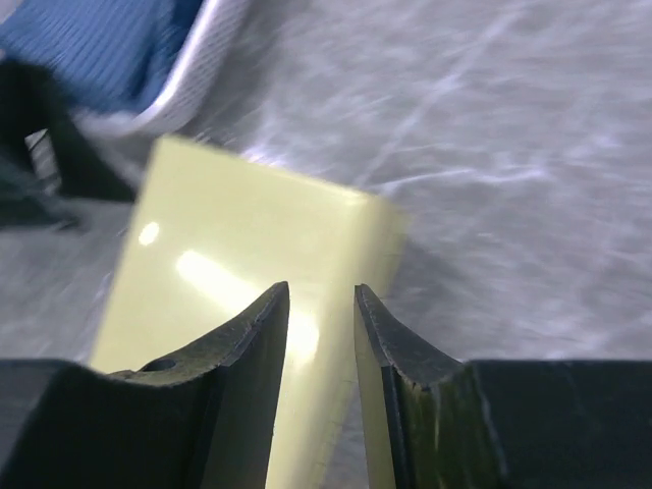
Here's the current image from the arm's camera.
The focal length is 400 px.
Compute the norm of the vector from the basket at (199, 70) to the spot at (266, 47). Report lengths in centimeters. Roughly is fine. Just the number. 9
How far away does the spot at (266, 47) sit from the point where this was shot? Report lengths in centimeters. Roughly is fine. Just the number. 42
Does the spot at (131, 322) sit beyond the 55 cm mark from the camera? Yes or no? no
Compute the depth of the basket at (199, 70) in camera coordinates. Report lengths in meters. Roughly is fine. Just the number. 0.37
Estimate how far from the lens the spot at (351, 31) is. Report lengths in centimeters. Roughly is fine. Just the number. 41
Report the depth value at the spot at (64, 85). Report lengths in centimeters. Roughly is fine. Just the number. 40
